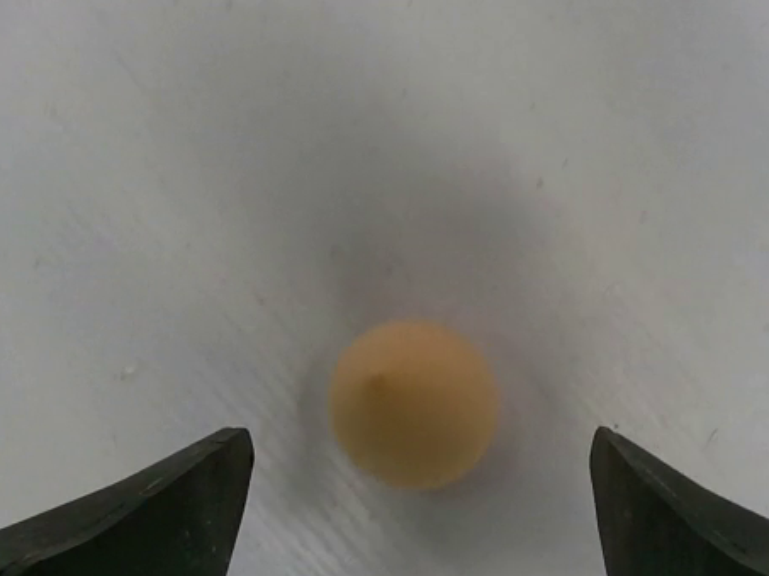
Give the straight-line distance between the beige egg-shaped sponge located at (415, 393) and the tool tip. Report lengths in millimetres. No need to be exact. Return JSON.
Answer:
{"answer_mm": 26}
